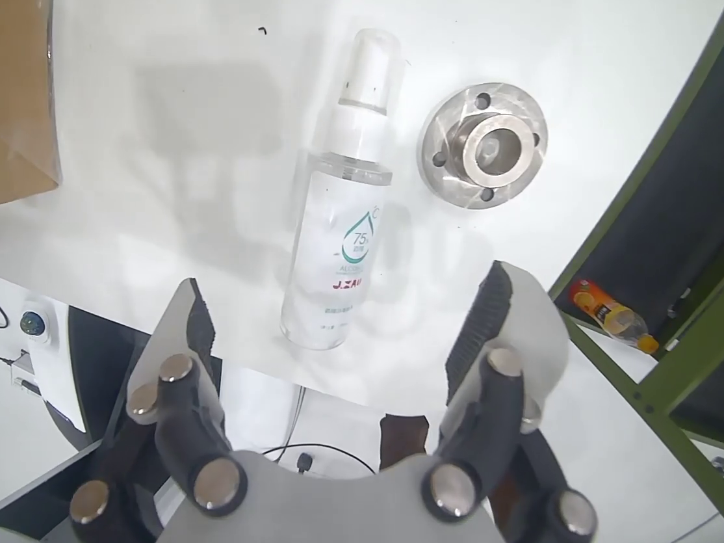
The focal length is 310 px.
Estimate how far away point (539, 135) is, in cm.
14.3
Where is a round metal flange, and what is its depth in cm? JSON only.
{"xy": [482, 145], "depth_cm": 14.4}
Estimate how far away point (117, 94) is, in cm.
15.7
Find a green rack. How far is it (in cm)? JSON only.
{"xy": [672, 255], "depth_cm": 64.1}
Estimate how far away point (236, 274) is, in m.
0.19
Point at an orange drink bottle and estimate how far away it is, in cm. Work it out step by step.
Location: (613, 317)
Edges: (570, 286), (657, 349)
Size in pixels = sqrt((657 - 570)**2 + (349 - 286)**2) = 107 px
Physical size ~ 20.1 cm
Depth = focal length * physical size / size in pixels = 310 * 20.1 / 107 = 58.2 cm
